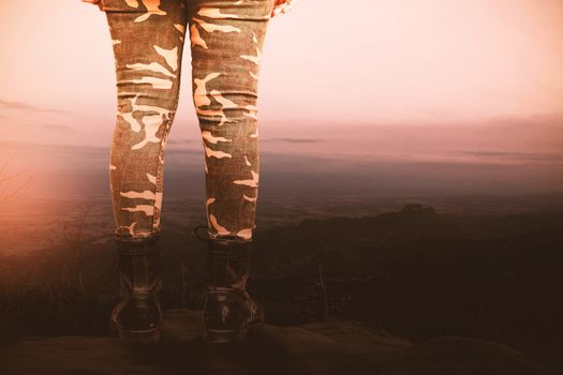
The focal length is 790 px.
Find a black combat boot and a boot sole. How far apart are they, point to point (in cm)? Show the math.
Black combat boot: at (228, 291), depth ≈ 159.0 cm
Boot sole: at (230, 334), depth ≈ 157.6 cm
Gap in the image plane ≈ 8.4 cm
Depth gap = 159.0 - 157.6 = 1.4 cm
Distance = √(gap in the image plane² + depth gap²) = √(8.4² + 1.4²) = 8.5 cm
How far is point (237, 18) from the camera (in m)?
1.544
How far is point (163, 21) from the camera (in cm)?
156.9
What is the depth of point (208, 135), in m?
1.588
